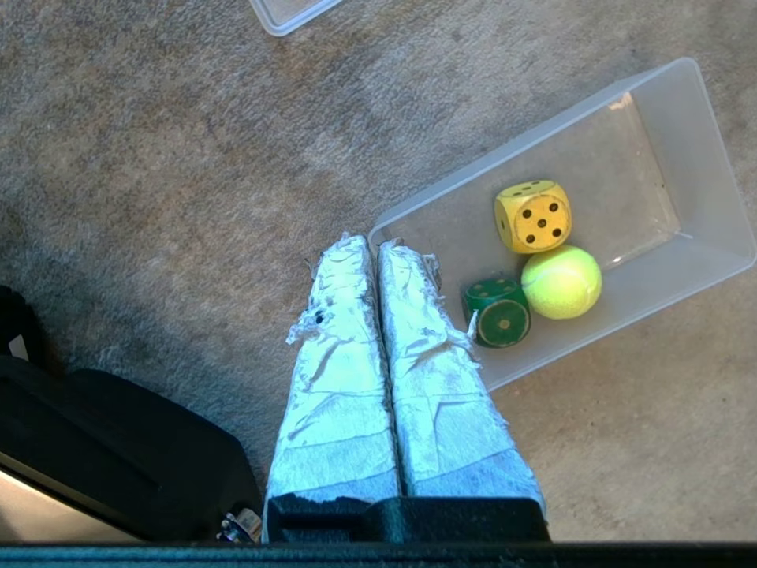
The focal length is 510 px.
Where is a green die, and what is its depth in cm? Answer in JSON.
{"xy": [494, 297], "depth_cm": 44.1}
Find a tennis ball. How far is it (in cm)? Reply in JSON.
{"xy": [561, 278], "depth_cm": 42.5}
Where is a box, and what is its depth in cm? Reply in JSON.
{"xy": [631, 148], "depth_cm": 44.4}
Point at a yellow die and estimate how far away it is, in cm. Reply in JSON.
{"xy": [533, 203], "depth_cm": 40.9}
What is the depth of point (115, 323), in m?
0.508
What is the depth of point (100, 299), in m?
0.500
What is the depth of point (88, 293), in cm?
49.7
